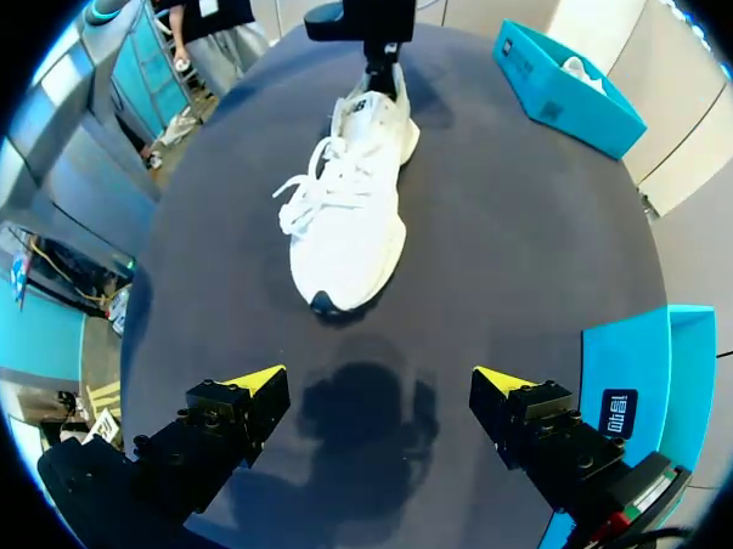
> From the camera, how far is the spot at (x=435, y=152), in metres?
About 0.322 m.
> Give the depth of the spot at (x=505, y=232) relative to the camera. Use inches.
About 11.1 in.
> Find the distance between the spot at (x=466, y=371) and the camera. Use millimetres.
About 233 mm.
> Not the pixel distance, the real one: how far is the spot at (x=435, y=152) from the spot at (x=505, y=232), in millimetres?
About 147 mm.
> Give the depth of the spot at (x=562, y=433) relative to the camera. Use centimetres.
About 4.6 cm.
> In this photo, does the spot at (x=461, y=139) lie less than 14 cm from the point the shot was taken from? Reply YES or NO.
NO.
